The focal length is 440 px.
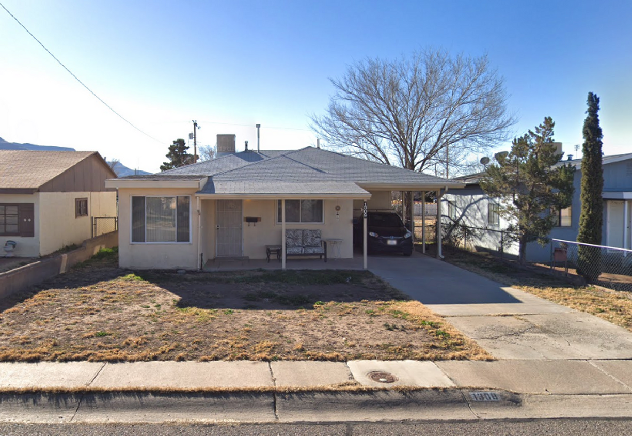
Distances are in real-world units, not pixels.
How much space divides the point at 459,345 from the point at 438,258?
899 centimetres

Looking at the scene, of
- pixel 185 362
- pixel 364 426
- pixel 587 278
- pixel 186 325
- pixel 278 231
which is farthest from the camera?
pixel 278 231

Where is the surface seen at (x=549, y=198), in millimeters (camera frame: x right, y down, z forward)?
(6524, -542, 12305)

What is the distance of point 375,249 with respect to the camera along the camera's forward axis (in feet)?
50.9

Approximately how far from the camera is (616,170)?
50.0 ft

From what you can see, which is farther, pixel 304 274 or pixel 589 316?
pixel 304 274

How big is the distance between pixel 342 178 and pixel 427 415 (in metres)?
10.7

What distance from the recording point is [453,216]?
20609 millimetres

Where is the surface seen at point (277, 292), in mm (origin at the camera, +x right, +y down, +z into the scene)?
(-865, 1644, 9758)

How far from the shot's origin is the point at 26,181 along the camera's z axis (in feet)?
43.0

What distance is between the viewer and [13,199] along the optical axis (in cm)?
1286

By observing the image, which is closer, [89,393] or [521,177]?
[89,393]

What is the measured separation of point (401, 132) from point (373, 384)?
19581 mm

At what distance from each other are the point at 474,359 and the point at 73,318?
6.44 metres

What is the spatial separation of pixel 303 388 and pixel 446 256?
12024 millimetres

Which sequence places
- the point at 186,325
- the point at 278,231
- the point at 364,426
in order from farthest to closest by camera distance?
the point at 278,231
the point at 186,325
the point at 364,426

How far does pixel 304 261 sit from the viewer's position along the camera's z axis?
13.7 meters

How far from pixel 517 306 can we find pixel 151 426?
724cm

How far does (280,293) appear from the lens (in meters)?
9.67

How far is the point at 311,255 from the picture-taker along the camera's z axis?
13.6 meters

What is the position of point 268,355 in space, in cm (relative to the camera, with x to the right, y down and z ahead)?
(-64, 183, 586)

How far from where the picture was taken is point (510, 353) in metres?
6.19

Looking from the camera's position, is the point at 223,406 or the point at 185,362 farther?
the point at 185,362
